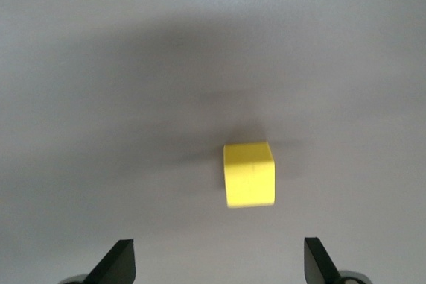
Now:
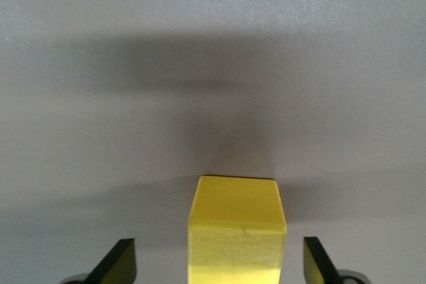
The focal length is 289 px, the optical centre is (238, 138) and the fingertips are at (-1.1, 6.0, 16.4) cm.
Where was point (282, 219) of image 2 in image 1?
[272, 158]
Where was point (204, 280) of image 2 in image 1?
[235, 200]
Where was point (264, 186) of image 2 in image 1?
[261, 146]
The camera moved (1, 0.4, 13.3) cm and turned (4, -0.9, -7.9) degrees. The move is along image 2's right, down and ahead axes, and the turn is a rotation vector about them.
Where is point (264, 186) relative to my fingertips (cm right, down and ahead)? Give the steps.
In image 1: (261, 146)
Lens distortion: small, but there's too little parallax to triangulate reliably
Estimated depth ≈ 17.2 cm
Right of the camera = (x − centre x) × depth / focal length = (264 − 238) × 17.2 / 289 = 1.5 cm
Down from the camera = (y − centre y) × depth / focal length = (186 − 138) × 17.2 / 289 = 2.9 cm
Offset = (right, down, depth) − fingertips = (1.5, 2.9, 17.2) − (-1.1, 6.0, 16.4) = (2.6, -3.1, 0.8) cm
If I closed now, would that point be between the fingertips? no
